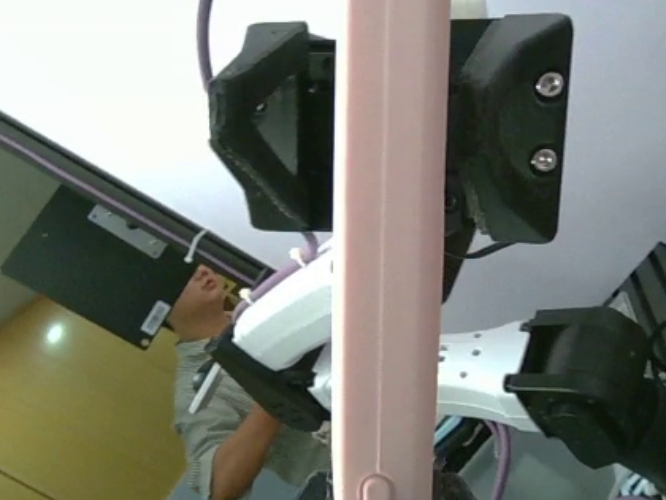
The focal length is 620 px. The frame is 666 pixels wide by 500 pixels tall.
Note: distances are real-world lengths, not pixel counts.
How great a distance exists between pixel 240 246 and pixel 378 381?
2.372 feet

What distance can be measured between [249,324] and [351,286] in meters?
0.445

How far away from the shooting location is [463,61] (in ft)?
0.643

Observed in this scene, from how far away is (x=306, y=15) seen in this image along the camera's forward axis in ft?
2.084

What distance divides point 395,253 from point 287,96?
143mm

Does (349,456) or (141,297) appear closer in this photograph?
(349,456)

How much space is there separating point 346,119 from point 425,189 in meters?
0.011

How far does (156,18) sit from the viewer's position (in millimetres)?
680

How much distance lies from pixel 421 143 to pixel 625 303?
663 mm

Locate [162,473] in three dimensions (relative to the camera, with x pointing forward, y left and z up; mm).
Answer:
(3425, 942, -1244)

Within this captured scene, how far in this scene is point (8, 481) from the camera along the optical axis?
125.35 inches

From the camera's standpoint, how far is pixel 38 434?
10.997 feet

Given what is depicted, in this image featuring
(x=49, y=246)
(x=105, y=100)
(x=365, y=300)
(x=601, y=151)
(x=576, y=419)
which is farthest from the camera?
(x=49, y=246)

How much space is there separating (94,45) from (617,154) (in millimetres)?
581

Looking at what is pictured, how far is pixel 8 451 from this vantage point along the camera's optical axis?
326.9cm

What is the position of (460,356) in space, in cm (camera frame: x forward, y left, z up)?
(43.8, -9.2, -7.7)

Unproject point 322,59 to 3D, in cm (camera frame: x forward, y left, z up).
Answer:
(21.3, 0.3, 6.4)

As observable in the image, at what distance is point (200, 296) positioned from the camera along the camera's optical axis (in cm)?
95.1

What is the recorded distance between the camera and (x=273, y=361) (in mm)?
516

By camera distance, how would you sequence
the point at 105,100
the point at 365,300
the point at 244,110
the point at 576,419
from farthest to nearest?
the point at 105,100, the point at 576,419, the point at 244,110, the point at 365,300

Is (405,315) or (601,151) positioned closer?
(405,315)

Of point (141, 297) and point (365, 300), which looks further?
point (141, 297)

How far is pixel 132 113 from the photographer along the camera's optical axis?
74.0 cm
